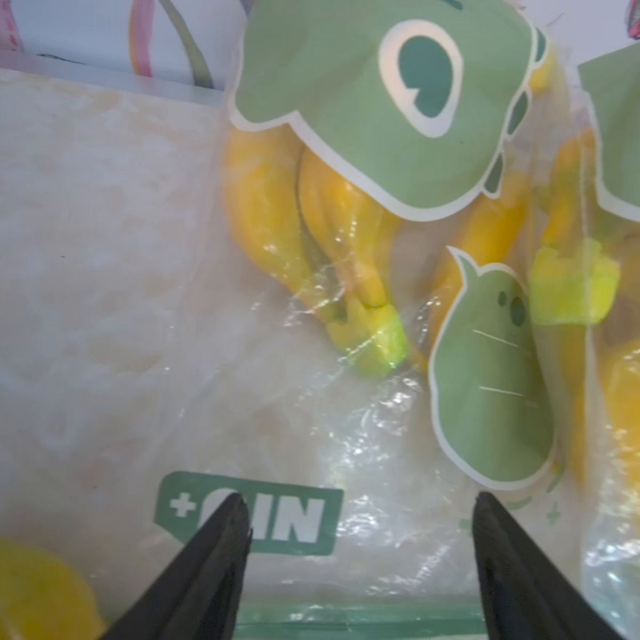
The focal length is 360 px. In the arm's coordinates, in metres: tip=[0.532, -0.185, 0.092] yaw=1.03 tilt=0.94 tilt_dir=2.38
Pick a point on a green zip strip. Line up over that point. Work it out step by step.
Green zip strip: at (262, 618)
Going straight down, the gripper lands at: (324, 506)
Gap right in the picture ≈ -0.018 m
Gap up in the picture ≈ -0.039 m
Picture right, in the arm's axes = (cos(yaw), sin(yaw)) = (cos(1.03), sin(1.03)) = (0.515, 0.857)
Picture up, in the arm's axes = (-sin(yaw), cos(yaw)) = (-0.857, 0.515)
Move = gap right · picture right + gap up · picture up = -0.018 · (0.515, 0.857) + (-0.039) · (-0.857, 0.515) = (0.024, -0.036) m
Target = tip + move = (0.532, -0.185) + (0.024, -0.036) = (0.556, -0.221) m
Length of the move = √(0.024² + (-0.036)²) = 0.043 m
Lined up to begin with (within 0.02 m)? 0.043 ≥ 0.02, so no
